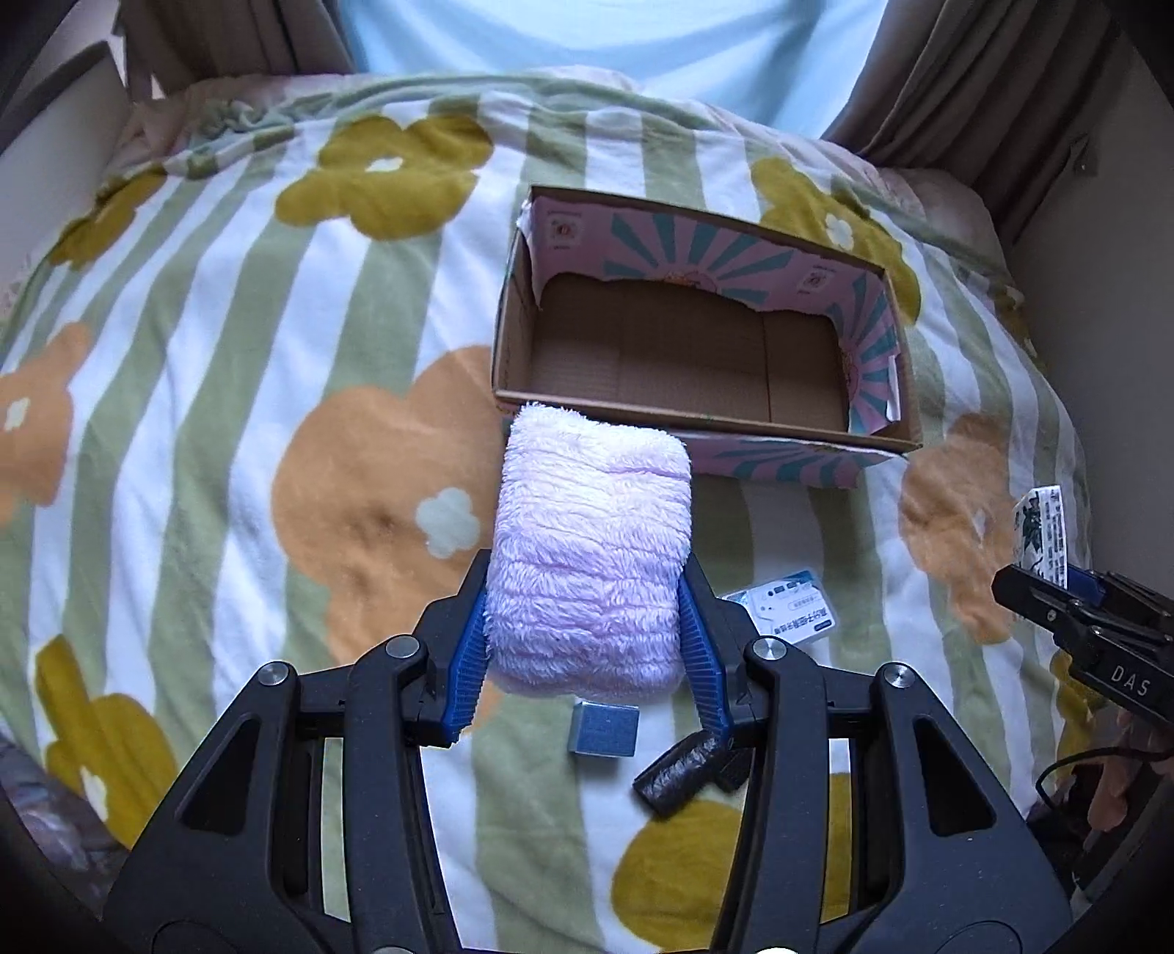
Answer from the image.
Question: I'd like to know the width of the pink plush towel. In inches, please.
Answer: 1.8 inches or so.

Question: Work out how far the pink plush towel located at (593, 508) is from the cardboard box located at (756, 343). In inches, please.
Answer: Straight line: 13.7 inches.

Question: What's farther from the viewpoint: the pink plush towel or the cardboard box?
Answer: The more distant is the cardboard box.

